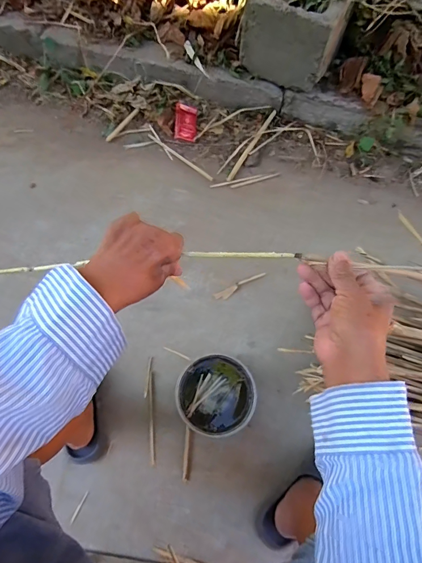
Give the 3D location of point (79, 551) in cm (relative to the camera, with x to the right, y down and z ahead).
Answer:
(-14.9, 30.5, 40.0)

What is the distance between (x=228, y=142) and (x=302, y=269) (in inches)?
27.47

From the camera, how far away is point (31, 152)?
0.992 metres

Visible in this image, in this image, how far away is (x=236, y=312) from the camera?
84.4 cm

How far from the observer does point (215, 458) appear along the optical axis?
767 millimetres

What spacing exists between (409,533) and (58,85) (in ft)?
3.971

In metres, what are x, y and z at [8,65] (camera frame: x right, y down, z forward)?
(-0.604, -0.643, 1.057)

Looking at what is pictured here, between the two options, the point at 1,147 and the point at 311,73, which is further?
the point at 1,147

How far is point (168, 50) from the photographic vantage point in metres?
0.965

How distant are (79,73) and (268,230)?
2.287 ft

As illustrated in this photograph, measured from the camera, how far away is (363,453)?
0.954 feet

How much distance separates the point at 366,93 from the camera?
879 millimetres

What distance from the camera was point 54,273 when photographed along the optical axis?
1.101 ft

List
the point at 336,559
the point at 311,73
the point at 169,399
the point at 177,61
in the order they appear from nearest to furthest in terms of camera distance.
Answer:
the point at 336,559 → the point at 169,399 → the point at 311,73 → the point at 177,61

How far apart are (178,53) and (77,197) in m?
0.478

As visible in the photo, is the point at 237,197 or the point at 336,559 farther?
the point at 237,197

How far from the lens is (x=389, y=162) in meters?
0.948

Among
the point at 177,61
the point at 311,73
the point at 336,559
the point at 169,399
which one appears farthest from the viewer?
the point at 177,61

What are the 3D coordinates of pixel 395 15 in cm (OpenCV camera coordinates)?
(43.9, -63.2, 84.3)

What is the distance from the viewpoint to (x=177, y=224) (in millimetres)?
913

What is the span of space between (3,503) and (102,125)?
3.108ft

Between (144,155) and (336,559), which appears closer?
(336,559)

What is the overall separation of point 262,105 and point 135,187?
40.2cm
